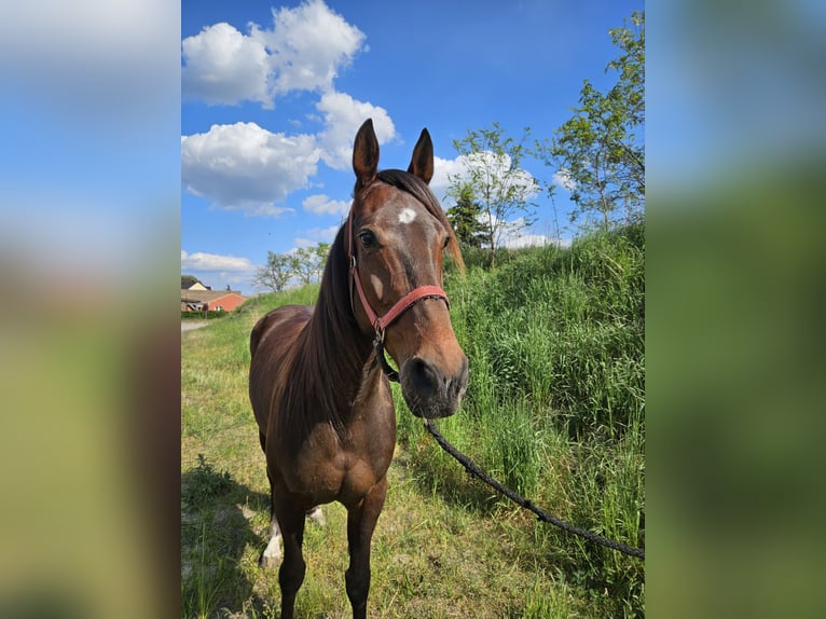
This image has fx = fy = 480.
What depth does the camera see the dark lead rope seen at column 526, row 501 at?
A. 597 mm
B. 978 mm
C. 364 mm
D. 222 mm
=> B
